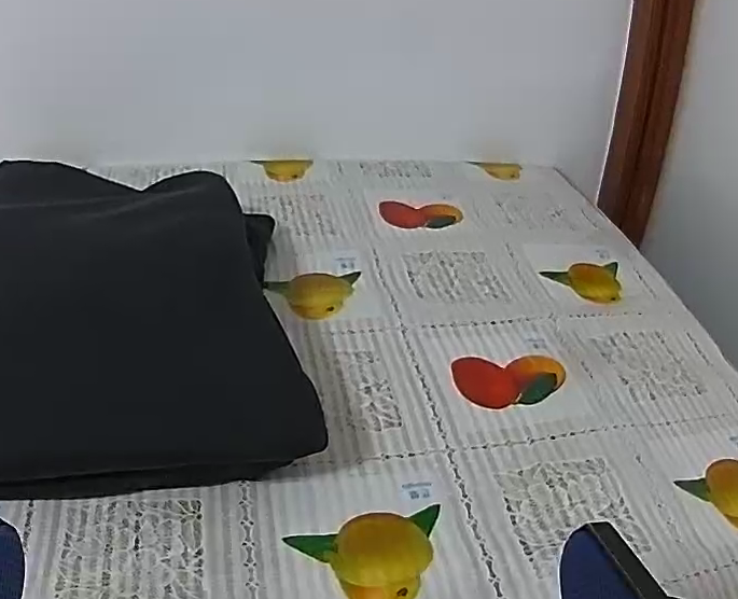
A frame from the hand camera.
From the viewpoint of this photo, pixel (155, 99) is 653 millimeters away.
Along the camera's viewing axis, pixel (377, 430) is 403 millimeters out.
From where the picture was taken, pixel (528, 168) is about 758 millimeters away.
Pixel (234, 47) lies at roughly 642 millimeters from the camera.
